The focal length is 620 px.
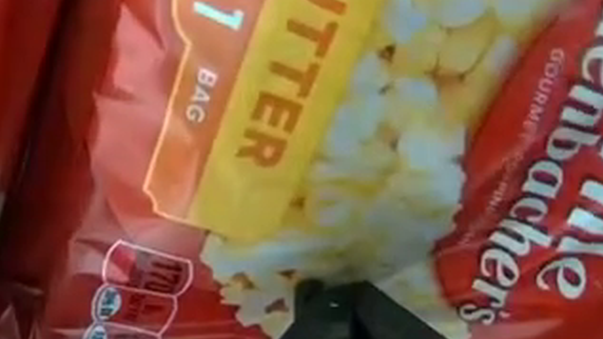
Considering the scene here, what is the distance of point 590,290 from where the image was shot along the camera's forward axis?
0.323 feet

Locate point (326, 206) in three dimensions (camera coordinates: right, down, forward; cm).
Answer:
(0.4, 0.6, 9.0)

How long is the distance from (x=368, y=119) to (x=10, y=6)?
4.7cm

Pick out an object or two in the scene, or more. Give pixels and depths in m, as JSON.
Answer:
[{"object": "bag", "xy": [444, 151], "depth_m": 0.087}]

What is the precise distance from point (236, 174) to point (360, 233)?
0.84 inches

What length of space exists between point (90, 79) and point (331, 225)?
0.040 metres

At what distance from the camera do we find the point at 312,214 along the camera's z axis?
0.298 ft

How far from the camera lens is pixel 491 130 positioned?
86 millimetres

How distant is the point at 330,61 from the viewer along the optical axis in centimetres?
8.0

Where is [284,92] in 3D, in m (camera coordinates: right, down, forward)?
(-0.002, -0.010, 0.081)

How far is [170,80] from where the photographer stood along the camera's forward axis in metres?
0.080

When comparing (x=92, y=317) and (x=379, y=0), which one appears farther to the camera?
(x=92, y=317)

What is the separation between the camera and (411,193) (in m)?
0.090

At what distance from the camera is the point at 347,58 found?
80mm

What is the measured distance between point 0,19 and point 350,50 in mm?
43

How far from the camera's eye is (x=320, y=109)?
83 mm
